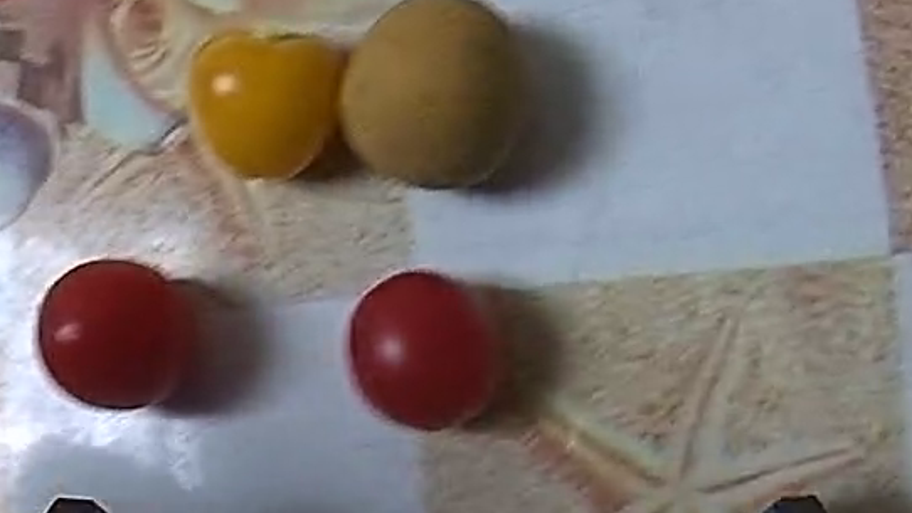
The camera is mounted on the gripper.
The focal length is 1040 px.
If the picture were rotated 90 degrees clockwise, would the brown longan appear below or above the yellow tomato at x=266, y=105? Below
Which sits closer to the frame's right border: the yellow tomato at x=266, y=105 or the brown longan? The brown longan
